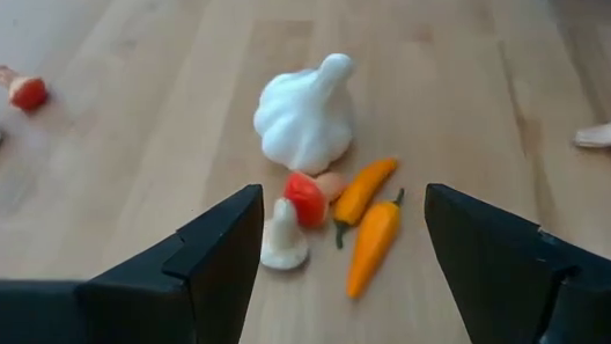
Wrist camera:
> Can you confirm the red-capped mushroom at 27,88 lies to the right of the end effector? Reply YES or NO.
NO
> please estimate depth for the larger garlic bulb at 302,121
19.6cm
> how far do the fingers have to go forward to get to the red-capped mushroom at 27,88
15.9cm
